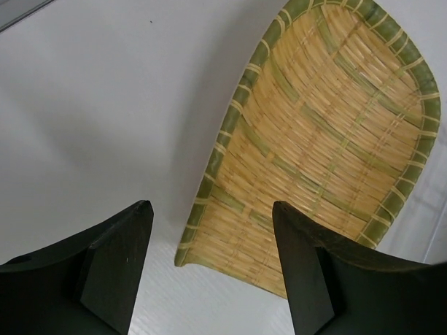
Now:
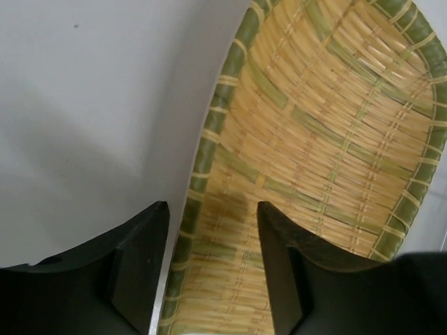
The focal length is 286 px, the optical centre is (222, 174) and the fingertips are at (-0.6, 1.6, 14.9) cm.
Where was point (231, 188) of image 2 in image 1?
[246, 155]
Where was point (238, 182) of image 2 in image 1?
[252, 152]
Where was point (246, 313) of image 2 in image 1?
[246, 261]
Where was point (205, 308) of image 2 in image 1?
[214, 246]
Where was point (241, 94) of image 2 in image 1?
[262, 82]
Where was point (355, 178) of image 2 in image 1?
[351, 171]
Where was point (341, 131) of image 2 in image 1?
[342, 130]
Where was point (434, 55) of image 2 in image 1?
[422, 75]
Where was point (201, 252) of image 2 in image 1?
[218, 197]
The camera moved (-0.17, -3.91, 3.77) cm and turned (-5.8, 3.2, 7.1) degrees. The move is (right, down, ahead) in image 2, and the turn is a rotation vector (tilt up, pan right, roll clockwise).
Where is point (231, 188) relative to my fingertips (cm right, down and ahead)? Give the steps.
Match in image 1: (246, 155)
Lens distortion: small
Corrected for the turn = (246, 155) rotated by (5.8, -3.2, -7.1) degrees = (226, 124)
Parallax in y = 124 - 188 = -64 px
Pixels from centre = 124 - 174 = -50 px
Depth = (focal length * move down - pixels from centre * move ahead) / parallax = (286 * (-3.91) - (-50) * 3.77) / (-64) = (-1118.26 - (-188.5)) / (-64) = -929.76 / (-64) = 14.5 cm
Right of the camera = (x - centre x) * depth / focal length = (231 - 222) * 14.5 / 286 = 0.5 cm
Down from the camera = (y - centre y) * depth / focal length = (188 - 174) * 14.5 / 286 = 0.7 cm
From the fingertips = (right, down, depth) - fingertips = (0.5, 0.7, 14.5) - (-0.6, 1.6, 14.9) = (1.1, -0.9, -0.4) cm
Between the fingers? yes
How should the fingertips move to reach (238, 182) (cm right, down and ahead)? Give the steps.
Match in image 1: (252, 152)
Lens distortion: small
Corrected for the turn = (252, 152) rotated by (5.8, -3.2, -7.1) degrees = (231, 120)
Parallax in y = 120 - 182 = -62 px
Pixels from centre = 120 - 174 = -54 px
Depth = (focal length * move down - pixels from centre * move ahead) / parallax = (286 * (-3.91) - (-54) * 3.77) / (-62) = (-1118.26 - (-203.58)) / (-62) = -914.68 / (-62) = 14.8 cm
Right of the camera = (x - centre x) * depth / focal length = (238 - 222) * 14.8 / 286 = 0.8 cm
Down from the camera = (y - centre y) * depth / focal length = (182 - 174) * 14.8 / 286 = 0.4 cm
From the fingertips = (right, down, depth) - fingertips = (0.8, 0.4, 14.8) - (-0.6, 1.6, 14.9) = (1.4, -1.2, -0.1) cm
Between the fingers? maybe
